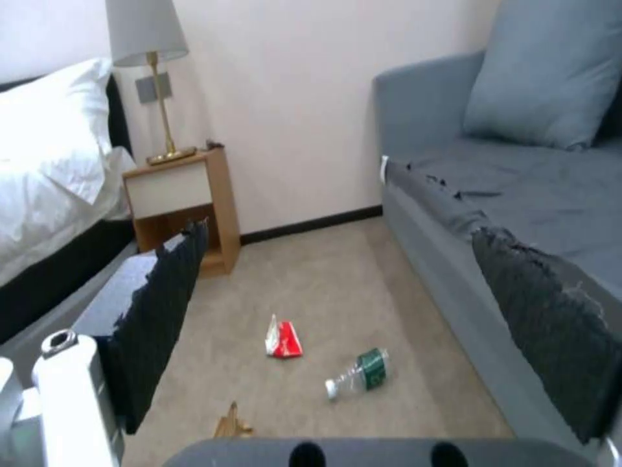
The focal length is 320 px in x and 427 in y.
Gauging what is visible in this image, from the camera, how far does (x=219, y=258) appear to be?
4.985 feet

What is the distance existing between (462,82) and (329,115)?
65.3 centimetres

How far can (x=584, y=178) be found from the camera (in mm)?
699

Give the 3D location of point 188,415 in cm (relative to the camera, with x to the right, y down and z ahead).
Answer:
(-32.4, 35.6, 82.0)

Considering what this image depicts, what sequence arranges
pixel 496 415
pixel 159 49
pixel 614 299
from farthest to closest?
pixel 159 49
pixel 496 415
pixel 614 299

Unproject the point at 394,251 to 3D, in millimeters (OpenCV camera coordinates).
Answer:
(364, 56, 1389)

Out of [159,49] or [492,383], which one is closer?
[492,383]

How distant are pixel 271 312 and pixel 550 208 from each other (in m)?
0.867

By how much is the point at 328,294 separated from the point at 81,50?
156.6cm

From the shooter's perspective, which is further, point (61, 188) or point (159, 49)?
point (159, 49)

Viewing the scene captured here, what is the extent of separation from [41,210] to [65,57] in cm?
95.9

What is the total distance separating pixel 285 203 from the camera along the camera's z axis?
1777 mm

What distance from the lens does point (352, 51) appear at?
1617 millimetres

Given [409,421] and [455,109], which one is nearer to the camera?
[409,421]

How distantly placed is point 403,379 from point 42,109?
1.700 m

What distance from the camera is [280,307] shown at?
1180 mm

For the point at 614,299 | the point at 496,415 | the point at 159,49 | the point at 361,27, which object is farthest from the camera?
the point at 361,27

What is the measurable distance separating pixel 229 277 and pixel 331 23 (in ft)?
3.548

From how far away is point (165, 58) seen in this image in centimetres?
146.1

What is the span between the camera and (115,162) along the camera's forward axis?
4.925 ft

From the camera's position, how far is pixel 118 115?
1635 mm

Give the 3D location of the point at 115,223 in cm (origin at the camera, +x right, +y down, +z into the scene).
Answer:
(-86.9, -3.6, 138.1)

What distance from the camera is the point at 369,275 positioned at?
124.7cm
